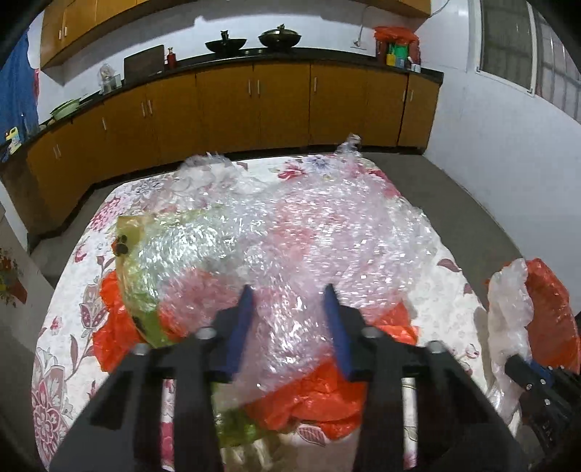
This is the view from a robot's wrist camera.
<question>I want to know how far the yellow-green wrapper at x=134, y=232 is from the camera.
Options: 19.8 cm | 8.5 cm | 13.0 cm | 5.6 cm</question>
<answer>13.0 cm</answer>
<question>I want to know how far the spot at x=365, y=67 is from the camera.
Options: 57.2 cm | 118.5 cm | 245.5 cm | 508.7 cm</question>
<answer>118.5 cm</answer>
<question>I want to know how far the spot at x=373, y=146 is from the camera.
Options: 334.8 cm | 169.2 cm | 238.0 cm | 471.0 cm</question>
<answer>169.2 cm</answer>
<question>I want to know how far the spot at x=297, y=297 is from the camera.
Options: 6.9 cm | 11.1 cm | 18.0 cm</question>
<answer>11.1 cm</answer>
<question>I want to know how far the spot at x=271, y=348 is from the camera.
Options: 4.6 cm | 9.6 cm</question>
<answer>9.6 cm</answer>
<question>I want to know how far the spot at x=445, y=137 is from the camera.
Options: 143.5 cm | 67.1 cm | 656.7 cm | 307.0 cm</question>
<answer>143.5 cm</answer>
